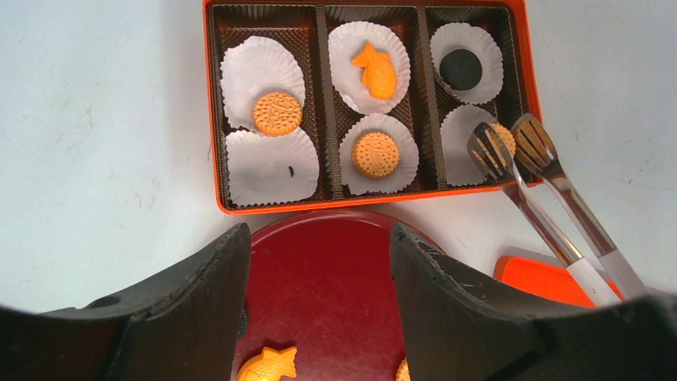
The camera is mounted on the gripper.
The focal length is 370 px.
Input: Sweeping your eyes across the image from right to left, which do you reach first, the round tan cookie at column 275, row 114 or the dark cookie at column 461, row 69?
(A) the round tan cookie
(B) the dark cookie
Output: B
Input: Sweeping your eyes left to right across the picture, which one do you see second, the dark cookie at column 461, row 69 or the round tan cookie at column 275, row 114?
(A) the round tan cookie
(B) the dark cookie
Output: B
